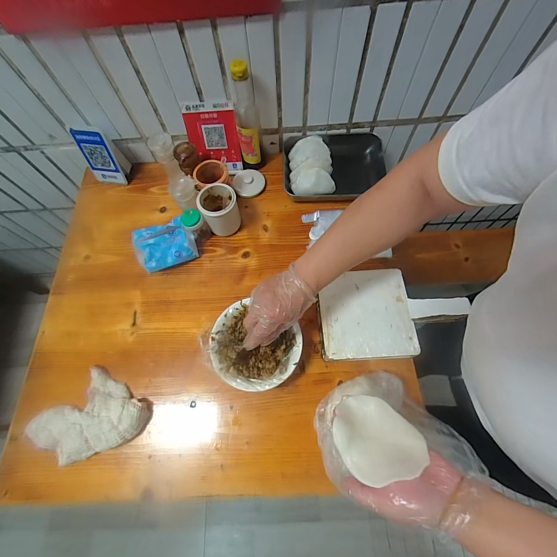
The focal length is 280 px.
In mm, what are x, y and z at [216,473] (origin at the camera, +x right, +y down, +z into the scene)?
(-109, 344, 488)

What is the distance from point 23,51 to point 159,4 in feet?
0.95

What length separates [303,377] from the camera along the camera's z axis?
1.792ft

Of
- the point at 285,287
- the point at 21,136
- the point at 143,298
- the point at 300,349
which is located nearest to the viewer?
the point at 285,287

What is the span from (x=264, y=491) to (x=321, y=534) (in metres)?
0.81

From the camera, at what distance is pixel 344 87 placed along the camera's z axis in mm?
697

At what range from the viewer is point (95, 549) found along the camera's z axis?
99.9 centimetres

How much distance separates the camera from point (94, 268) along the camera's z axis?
26.08 inches

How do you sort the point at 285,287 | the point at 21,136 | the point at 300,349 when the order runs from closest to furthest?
the point at 285,287, the point at 300,349, the point at 21,136

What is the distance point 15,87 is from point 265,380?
0.80 m

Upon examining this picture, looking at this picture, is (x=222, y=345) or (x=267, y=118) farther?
(x=267, y=118)

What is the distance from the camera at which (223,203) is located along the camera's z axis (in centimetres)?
66.7

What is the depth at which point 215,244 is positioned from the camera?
67.4 cm

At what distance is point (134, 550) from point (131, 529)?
0.208 ft

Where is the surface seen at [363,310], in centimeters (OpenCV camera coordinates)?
(17.1, 6.4, 55.3)

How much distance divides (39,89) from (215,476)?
858mm

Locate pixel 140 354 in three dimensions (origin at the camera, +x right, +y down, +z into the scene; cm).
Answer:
(-29.2, 16.1, 58.3)

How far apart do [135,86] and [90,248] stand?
38.8 centimetres

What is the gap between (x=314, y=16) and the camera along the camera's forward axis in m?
0.51

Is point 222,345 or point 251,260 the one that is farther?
point 251,260

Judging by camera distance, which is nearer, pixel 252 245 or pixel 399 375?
pixel 399 375

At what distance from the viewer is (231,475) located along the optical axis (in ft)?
1.59

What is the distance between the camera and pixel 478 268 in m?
0.89
